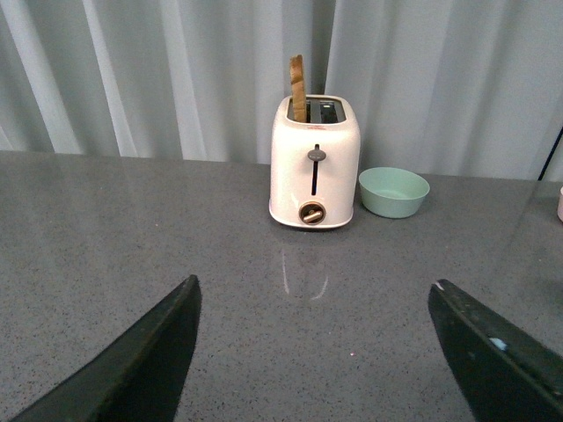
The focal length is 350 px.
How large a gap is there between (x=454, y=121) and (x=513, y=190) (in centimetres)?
18.3

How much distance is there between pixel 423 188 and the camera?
61.2 cm

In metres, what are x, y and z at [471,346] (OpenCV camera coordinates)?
(0.044, 0.030, 0.081)

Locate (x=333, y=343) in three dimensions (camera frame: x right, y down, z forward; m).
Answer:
(0.057, 0.137, 0.377)

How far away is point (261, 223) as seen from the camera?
0.578 m

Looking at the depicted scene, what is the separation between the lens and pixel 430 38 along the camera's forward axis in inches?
23.76

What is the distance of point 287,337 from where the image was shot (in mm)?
383

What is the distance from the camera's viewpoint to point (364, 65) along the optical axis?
652 millimetres

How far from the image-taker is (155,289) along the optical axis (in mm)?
444

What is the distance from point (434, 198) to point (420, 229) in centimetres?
12.8

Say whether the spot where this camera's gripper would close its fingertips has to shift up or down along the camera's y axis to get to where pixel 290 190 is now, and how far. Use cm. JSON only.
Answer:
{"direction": "up", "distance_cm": 5.9}

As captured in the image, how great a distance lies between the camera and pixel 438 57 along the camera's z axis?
24.33 inches

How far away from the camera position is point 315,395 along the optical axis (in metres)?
0.327

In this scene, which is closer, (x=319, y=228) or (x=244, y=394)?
(x=244, y=394)

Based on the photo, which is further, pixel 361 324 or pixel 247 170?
pixel 247 170

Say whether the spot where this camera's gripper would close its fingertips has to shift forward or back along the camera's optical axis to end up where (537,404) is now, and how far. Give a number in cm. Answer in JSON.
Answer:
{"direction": "back", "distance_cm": 3.7}

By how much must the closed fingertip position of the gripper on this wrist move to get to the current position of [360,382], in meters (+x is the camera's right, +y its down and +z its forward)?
(0.068, 0.140, 0.236)

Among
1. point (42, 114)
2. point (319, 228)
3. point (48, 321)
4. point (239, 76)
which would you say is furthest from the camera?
point (42, 114)

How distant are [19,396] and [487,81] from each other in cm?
81.6

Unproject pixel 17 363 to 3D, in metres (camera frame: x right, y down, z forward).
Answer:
(-0.266, 0.149, 0.351)

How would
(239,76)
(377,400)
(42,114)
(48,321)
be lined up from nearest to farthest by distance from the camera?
(377,400) → (48,321) → (239,76) → (42,114)

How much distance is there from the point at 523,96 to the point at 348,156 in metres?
0.421

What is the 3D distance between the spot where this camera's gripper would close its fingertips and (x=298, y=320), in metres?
0.317

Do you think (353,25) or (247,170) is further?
(247,170)

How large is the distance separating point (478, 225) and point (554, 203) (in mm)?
201

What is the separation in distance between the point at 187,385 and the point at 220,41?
0.591 m

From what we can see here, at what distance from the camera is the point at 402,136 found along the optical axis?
0.711 m
